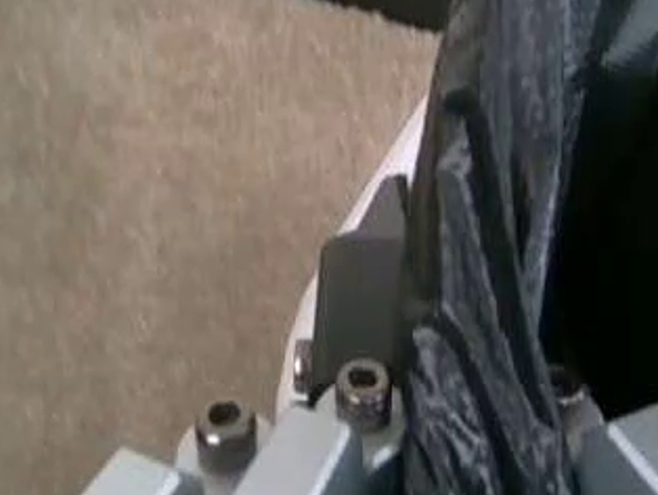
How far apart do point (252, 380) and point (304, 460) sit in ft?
1.139

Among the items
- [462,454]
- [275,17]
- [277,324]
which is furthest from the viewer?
[275,17]

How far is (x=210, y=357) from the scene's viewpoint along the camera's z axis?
0.416 m

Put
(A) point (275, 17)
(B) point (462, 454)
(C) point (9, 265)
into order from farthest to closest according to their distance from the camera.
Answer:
(A) point (275, 17)
(C) point (9, 265)
(B) point (462, 454)

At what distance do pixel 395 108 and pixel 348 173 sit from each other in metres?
0.067

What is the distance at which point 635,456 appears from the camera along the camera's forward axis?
0.256 feet

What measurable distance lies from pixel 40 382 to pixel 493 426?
13.21 inches

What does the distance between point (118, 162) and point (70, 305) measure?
0.249 ft

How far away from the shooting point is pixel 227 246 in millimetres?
443

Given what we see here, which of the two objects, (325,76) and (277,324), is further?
(325,76)

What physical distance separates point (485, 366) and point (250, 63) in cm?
42.3

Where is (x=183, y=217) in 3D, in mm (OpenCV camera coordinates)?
(-92, -15, 436)

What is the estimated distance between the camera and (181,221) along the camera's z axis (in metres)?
0.434

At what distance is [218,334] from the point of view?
0.422m

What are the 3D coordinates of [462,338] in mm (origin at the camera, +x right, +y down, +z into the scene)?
(18, 9, 90)

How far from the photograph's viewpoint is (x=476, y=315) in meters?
0.090

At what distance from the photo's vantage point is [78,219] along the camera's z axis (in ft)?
1.332

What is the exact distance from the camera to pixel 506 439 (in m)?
0.087

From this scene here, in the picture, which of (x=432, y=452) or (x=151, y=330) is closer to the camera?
(x=432, y=452)

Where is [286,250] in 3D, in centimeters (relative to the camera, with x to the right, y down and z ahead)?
(-2.8, 0.1, 46.0)

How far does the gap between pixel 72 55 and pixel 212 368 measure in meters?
0.174

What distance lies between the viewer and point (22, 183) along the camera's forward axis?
39.8 centimetres

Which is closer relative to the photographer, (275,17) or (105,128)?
(105,128)
